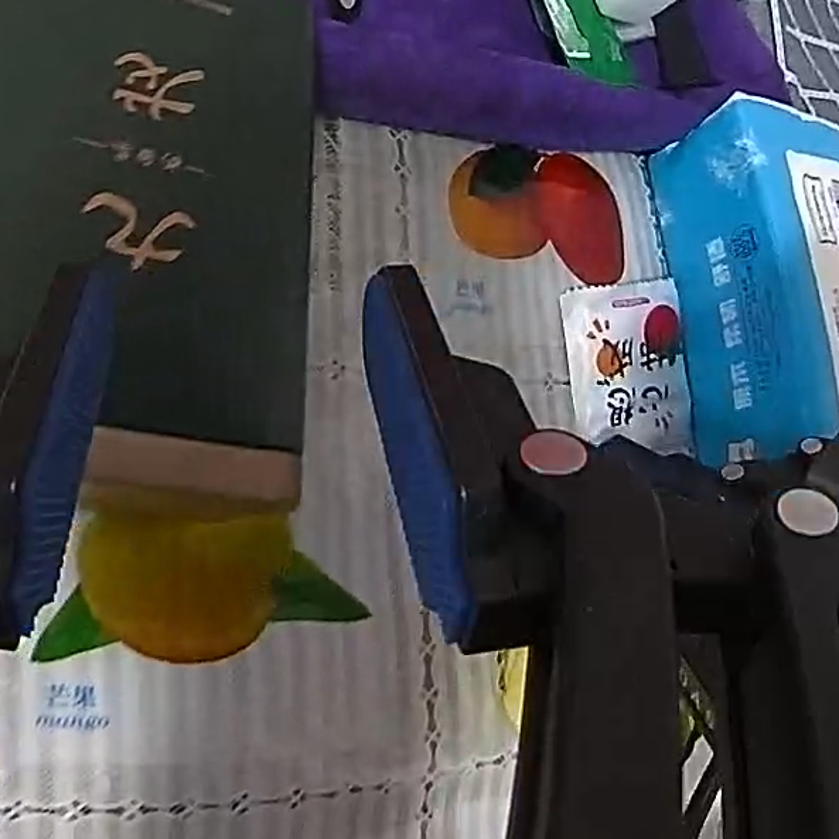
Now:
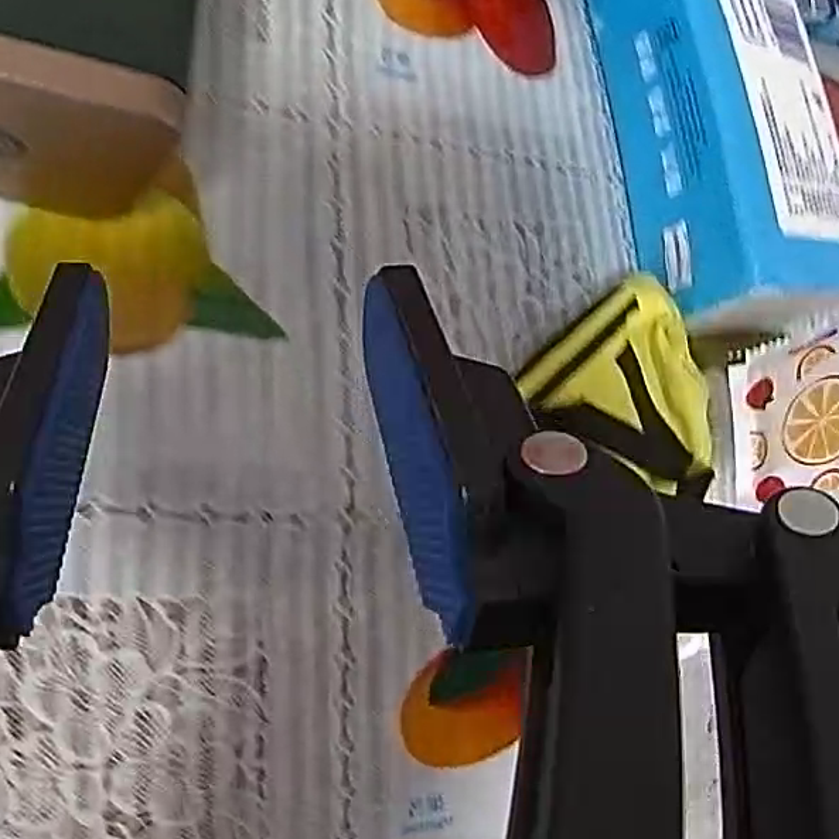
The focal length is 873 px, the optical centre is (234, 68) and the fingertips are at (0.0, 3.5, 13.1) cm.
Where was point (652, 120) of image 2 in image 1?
[723, 331]
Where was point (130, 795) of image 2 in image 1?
out of view
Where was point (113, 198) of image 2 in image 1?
[207, 516]
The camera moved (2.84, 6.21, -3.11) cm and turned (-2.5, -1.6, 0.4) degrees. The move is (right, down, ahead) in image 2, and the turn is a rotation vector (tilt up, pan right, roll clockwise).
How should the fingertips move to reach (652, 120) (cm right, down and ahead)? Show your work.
Match in image 1: (723, 331)
Lens distortion: too large to triangulate
Depth by eye ≈ 29.8 cm
Right of the camera ≈ 15.6 cm
Down from the camera ≈ 1.9 cm
From the fingertips = (right, down, depth) - fingertips = (15.6, 1.9, 29.8) - (0.0, 3.5, 13.1) = (15.6, -1.6, 16.7) cm
Would closing now pinch that exact spot? no
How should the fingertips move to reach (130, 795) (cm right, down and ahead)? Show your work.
Match in image 1: out of view, so can't triangulate
Depth by eye ≈ 15.5 cm
Right of the camera ≈ -2.5 cm
Down from the camera ≈ 17.6 cm
From the fingertips = (right, down, depth) - fingertips = (-2.5, 17.6, 15.5) - (0.0, 3.5, 13.1) = (-2.5, 14.1, 2.4) cm
Would closing now pinch that exact spot? no
